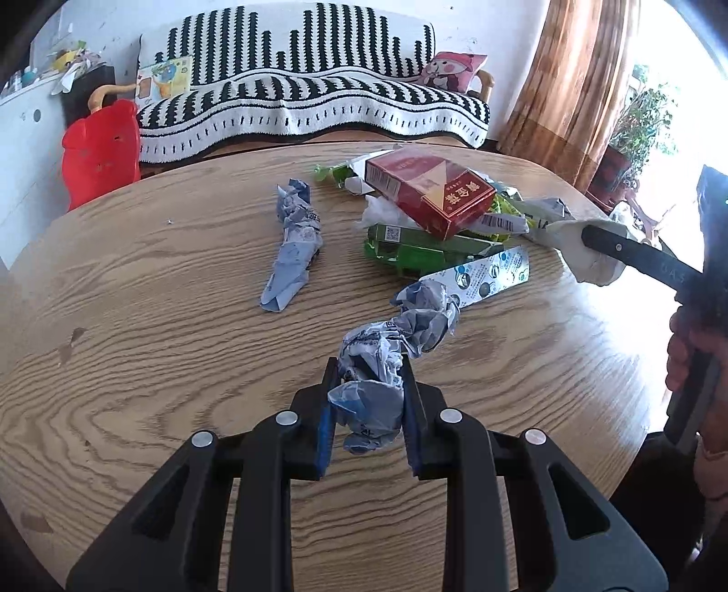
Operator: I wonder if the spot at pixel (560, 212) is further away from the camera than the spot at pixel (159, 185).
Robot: no
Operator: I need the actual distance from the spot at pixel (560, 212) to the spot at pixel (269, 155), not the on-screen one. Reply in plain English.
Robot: The spot at pixel (560, 212) and the spot at pixel (269, 155) are 38.9 cm apart.
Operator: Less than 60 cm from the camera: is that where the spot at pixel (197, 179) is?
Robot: yes
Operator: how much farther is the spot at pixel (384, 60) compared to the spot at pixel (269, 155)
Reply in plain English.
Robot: Subtracting the depth of the spot at pixel (269, 155) from that of the spot at pixel (384, 60) gives 74.2 cm.
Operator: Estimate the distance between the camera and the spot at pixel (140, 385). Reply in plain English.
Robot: The spot at pixel (140, 385) appears at a camera distance of 13.0 cm.
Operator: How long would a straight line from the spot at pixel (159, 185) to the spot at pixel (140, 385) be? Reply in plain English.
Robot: The straight-line distance between the spot at pixel (159, 185) and the spot at pixel (140, 385) is 29.6 cm.
